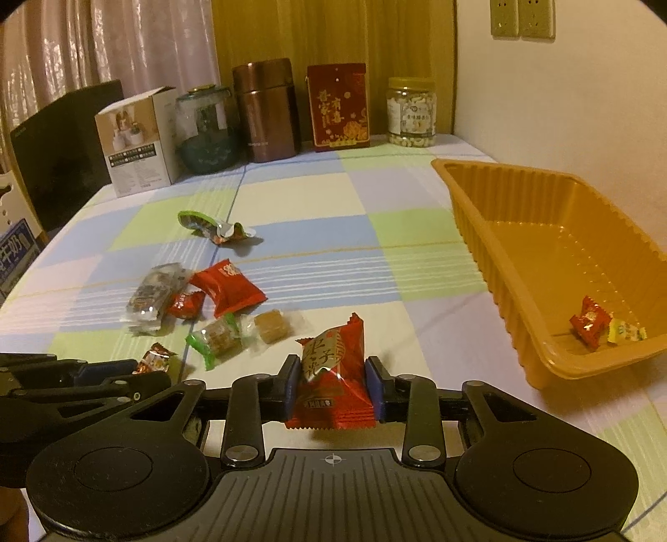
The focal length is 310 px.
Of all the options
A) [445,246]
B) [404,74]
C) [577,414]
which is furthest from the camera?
[404,74]

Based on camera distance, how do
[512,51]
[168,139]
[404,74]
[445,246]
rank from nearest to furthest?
1. [445,246]
2. [512,51]
3. [168,139]
4. [404,74]

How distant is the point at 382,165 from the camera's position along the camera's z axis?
471mm

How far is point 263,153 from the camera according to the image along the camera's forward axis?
1.715 feet

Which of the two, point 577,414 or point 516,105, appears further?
point 516,105

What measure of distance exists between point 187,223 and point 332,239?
178 millimetres

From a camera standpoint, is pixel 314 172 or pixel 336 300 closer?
pixel 336 300

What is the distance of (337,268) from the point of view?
0.915 ft

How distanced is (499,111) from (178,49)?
1.38 metres

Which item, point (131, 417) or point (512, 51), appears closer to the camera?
point (131, 417)

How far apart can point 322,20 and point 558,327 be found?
0.64 meters

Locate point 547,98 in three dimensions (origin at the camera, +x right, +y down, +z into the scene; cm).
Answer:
(31.6, -28.0, 31.1)

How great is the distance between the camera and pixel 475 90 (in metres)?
0.49

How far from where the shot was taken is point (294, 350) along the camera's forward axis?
0.21m

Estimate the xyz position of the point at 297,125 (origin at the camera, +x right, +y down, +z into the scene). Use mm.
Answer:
(-63, -306, 526)

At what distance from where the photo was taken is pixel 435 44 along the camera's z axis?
48.5 centimetres

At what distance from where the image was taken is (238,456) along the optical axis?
0.184 feet

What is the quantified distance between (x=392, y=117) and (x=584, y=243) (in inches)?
16.39

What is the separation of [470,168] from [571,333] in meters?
0.20

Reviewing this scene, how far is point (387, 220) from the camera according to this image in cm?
33.7

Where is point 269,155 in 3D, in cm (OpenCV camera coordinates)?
(-11.3, -24.2, 52.5)

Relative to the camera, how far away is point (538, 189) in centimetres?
29.5

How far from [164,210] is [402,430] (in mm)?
444
